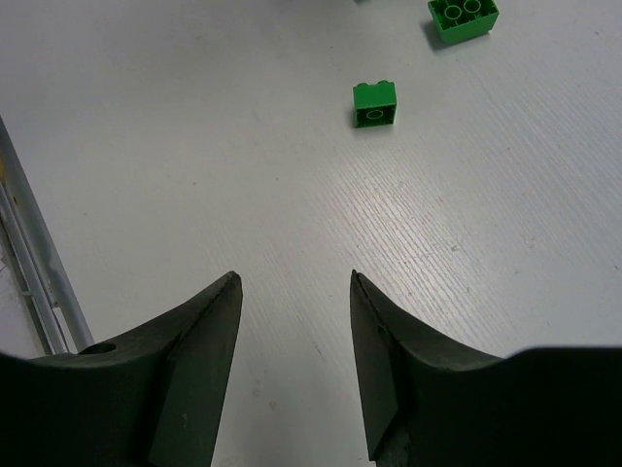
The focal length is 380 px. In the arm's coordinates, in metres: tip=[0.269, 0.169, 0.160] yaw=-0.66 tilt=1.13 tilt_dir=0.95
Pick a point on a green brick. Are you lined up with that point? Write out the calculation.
Green brick: at (463, 19)
Spot straight below the gripper: (322, 307)
Error right in the image ≈ 0.119 m
Error up in the image ≈ 0.232 m
Image right, in the arm's axes = (cos(yaw), sin(yaw)) = (cos(-0.66), sin(-0.66)) = (0.790, -0.613)
Image up, in the arm's axes = (-sin(yaw), cos(yaw)) = (0.613, 0.790)
Move = error right × image right + error up × image up = 0.119 × (0.790, -0.613) + 0.232 × (0.613, 0.790) = (0.236, 0.110) m
New position = tip + move = (0.269, 0.169) + (0.236, 0.110) = (0.505, 0.279) m
Length of the move = √(0.236² + 0.110²) = 0.260 m
Lined up (within 0.02 m)? 0.260 ≥ 0.02, so no
